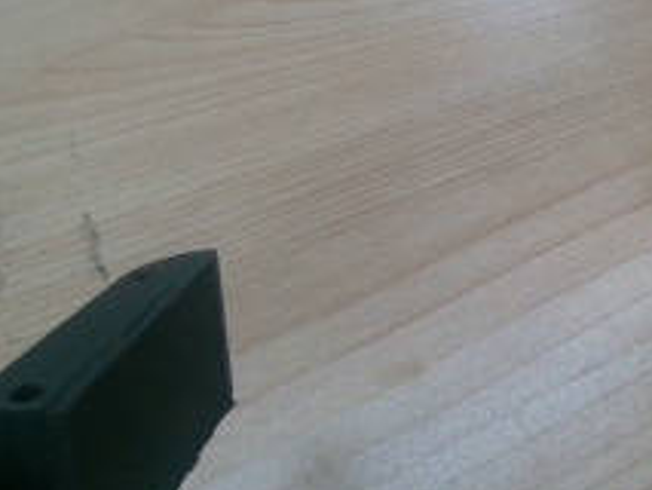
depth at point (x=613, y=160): 15 centimetres
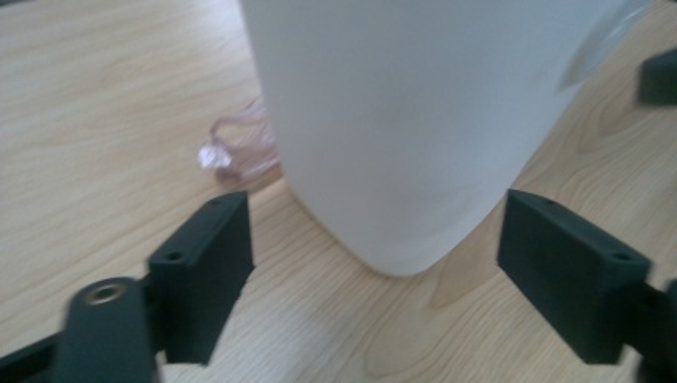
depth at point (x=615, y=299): 6 centimetres
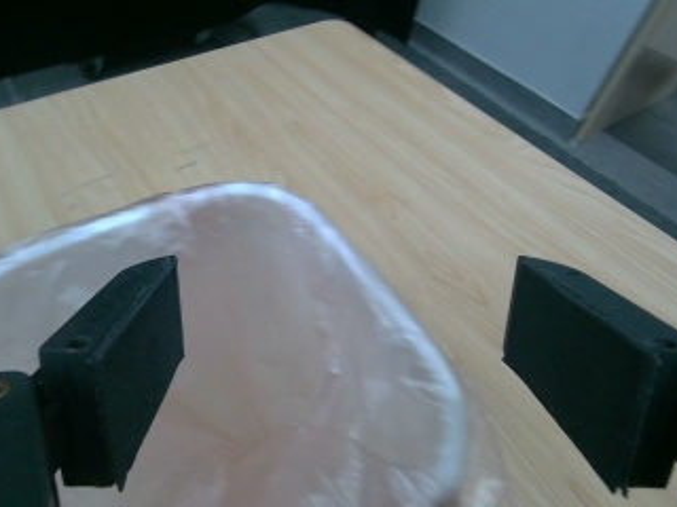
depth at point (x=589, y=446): 8 centimetres
